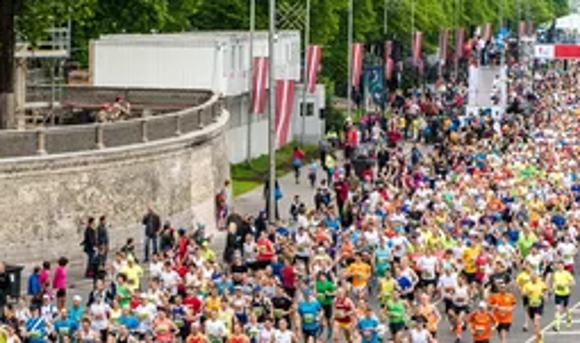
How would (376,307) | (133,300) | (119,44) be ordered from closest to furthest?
(133,300), (376,307), (119,44)

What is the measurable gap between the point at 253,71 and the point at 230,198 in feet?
24.5

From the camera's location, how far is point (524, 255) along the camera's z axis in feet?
149

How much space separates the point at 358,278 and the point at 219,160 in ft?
68.2

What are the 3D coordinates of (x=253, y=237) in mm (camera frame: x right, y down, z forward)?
(-974, 1766, 48594)

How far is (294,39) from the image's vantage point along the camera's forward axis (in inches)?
3130

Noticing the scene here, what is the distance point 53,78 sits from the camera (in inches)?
2545

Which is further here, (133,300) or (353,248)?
(353,248)

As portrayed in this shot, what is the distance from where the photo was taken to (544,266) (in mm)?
44702

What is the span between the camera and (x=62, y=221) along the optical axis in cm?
4759

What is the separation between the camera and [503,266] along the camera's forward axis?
4309cm

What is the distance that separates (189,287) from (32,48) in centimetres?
2196

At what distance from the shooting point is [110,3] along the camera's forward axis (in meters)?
74.0

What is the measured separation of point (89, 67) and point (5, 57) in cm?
2301

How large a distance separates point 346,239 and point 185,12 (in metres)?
32.6

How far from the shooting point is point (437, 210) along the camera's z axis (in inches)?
2063

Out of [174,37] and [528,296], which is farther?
[174,37]

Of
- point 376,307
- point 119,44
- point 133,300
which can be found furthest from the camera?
point 119,44

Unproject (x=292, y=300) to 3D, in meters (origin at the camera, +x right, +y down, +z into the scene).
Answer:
(0.05, 2.85, 39.92)

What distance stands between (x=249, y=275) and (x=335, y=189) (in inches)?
711

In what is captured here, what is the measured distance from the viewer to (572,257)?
45.5 metres

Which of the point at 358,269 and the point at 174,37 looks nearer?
the point at 358,269

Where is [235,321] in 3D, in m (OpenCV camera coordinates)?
(-0.99, 2.74, 33.00)
